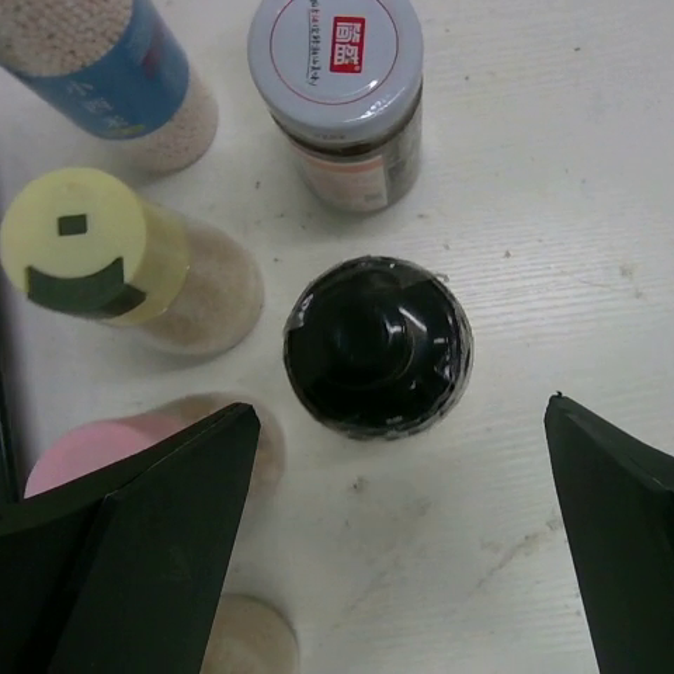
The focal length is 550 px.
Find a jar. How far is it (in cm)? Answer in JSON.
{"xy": [93, 252], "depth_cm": 17.0}
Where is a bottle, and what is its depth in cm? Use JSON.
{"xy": [101, 59], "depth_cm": 19.5}
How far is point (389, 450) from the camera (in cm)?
27.2
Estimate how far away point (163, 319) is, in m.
0.206
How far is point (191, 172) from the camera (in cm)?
28.2
